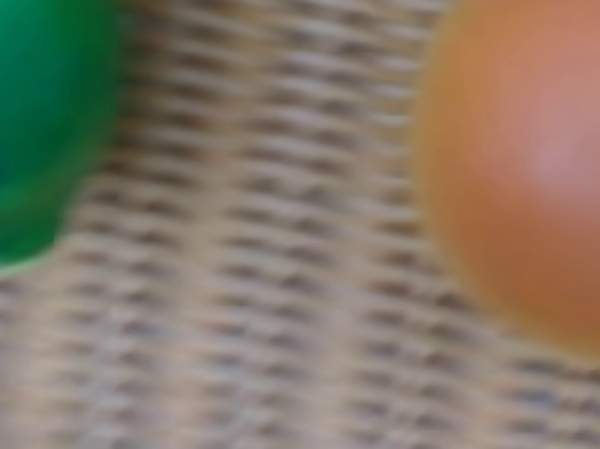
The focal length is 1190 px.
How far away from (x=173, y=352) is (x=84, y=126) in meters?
0.058

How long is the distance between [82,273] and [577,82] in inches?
3.65

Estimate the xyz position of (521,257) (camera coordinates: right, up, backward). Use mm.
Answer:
(30, -5, -162)

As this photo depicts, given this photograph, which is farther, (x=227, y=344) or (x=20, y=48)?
(x=227, y=344)

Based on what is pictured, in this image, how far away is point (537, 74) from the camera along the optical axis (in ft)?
0.529

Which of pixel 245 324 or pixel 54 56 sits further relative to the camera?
pixel 245 324

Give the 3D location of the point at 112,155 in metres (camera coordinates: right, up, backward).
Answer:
(-0.032, 0.012, -0.204)

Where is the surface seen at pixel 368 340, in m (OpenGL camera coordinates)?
(0.012, -0.020, -0.207)

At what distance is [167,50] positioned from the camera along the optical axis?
200mm

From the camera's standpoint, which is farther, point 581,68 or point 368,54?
point 368,54

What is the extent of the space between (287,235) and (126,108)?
3.5 cm

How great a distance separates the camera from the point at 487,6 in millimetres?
171

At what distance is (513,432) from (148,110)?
0.084 meters

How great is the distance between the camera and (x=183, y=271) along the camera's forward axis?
20.6 centimetres

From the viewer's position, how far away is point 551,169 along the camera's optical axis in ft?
0.523

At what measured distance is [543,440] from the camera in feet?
0.685

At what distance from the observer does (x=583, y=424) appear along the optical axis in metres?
0.208

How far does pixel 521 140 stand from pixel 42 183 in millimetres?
64

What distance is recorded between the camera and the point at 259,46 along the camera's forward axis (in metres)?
0.199

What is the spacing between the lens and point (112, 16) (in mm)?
166

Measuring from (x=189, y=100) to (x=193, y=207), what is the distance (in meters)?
0.018
